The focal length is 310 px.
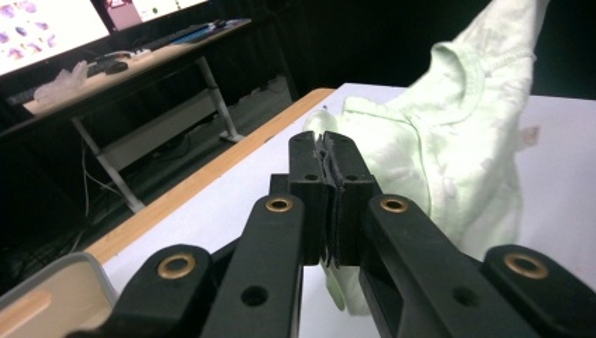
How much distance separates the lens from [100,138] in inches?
61.72

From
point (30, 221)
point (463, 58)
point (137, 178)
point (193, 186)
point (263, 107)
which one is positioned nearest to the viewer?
point (463, 58)

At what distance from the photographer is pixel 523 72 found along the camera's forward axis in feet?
0.61

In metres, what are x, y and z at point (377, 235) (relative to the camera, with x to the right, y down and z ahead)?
(0.018, 0.015, 0.070)

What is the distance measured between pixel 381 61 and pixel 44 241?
1869mm

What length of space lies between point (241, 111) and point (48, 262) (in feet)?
5.04

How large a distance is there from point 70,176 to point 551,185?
1881mm

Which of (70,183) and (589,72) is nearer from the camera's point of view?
(589,72)

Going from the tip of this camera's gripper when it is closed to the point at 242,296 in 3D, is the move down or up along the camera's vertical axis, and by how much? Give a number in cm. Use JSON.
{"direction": "down", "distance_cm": 1.9}

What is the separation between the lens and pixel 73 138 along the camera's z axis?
150.2cm

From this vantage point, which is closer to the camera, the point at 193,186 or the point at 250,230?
the point at 250,230

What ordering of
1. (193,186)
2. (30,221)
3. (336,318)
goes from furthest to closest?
(30,221) > (193,186) > (336,318)

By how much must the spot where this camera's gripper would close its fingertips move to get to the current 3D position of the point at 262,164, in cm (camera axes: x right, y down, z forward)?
(-7.4, -1.1, 44.0)

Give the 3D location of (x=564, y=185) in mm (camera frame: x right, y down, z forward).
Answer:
(310, 19, 351)

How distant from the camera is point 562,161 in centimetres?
38.1

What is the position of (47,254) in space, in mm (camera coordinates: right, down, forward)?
(-1301, 441, 1569)

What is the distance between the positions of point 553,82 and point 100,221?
2019mm

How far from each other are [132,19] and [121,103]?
43.1cm

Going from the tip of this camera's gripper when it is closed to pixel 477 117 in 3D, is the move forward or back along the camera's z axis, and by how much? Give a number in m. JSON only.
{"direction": "forward", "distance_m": 0.057}

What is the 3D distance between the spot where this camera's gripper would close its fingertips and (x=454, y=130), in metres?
0.09

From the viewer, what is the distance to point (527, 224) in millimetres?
324

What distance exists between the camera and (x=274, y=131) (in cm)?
68.2

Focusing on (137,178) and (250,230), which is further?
(137,178)

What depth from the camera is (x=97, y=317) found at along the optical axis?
1.183 feet

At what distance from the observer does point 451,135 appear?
0.530 ft

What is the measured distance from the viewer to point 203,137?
7.393 ft

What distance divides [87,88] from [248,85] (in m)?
1.56
